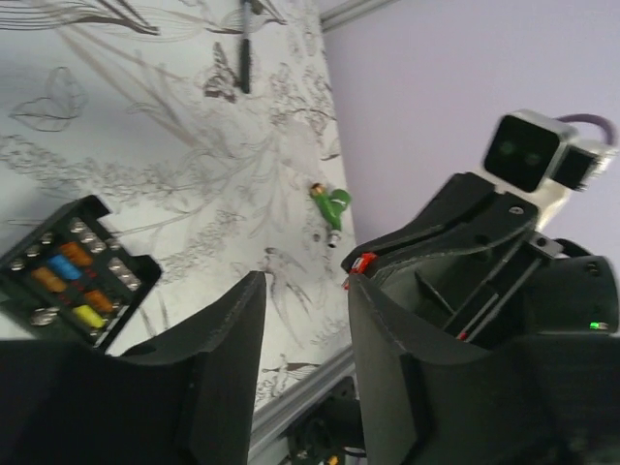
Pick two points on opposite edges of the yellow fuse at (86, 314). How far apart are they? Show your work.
Physical size ≈ 2.0 cm
Endpoints: (78, 307), (101, 326)
Size in pixels = √((101 − 78)² + (326 − 307)²) = 30 px
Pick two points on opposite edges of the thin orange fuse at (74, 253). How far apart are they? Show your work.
Physical size ≈ 1.9 cm
Endpoints: (65, 244), (86, 265)
Size in pixels = √((86 − 65)² + (265 − 244)²) = 30 px
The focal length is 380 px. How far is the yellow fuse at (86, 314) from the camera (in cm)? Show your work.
Distance = focal length × physical size / size in pixels = 380 × 2.0 / 30 = 25.3 cm
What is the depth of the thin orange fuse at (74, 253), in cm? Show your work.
Distance = focal length × physical size / size in pixels = 380 × 1.9 / 30 = 24.1 cm
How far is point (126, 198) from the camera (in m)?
0.333
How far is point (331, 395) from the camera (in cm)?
54.7
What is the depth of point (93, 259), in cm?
27.2
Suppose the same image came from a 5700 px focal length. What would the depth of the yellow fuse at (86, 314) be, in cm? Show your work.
Distance = focal length × physical size / size in pixels = 5700 × 2.0 / 30 = 380.0 cm
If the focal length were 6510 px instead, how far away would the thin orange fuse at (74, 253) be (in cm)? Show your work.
Distance = focal length × physical size / size in pixels = 6510 × 1.9 / 30 = 412.3 cm
